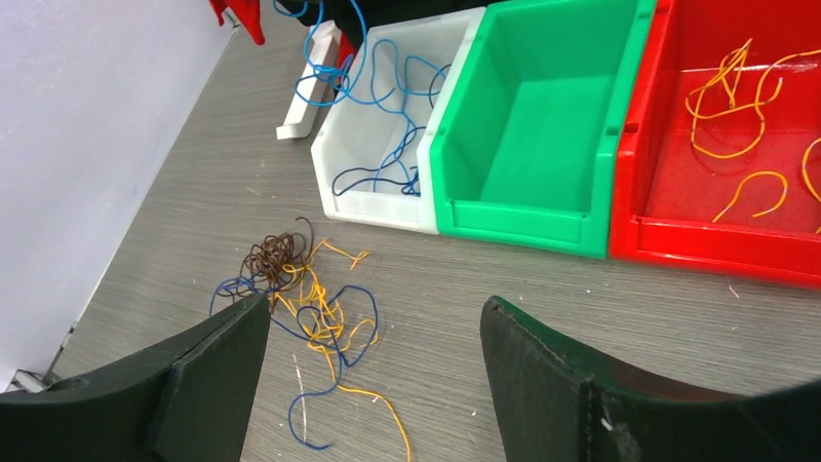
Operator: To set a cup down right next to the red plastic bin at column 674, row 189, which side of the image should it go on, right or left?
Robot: right
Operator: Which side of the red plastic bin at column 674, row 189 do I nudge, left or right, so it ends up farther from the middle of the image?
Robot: left
